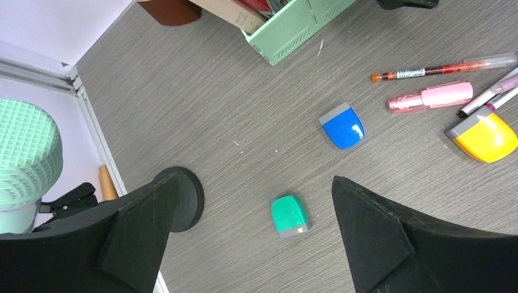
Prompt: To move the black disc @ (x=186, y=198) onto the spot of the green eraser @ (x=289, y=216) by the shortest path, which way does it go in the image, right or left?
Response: Right.

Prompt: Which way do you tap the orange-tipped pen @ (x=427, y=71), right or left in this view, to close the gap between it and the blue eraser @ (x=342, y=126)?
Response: Left.

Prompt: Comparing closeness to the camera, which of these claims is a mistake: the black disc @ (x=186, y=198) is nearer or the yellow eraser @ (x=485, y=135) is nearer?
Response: The black disc is nearer.

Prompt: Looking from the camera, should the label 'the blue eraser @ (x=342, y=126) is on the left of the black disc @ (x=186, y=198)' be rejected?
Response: Yes.

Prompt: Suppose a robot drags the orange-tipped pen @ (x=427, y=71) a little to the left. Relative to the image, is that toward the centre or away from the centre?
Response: Toward the centre.

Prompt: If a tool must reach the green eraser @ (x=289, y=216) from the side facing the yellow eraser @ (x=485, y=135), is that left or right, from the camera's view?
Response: Right.

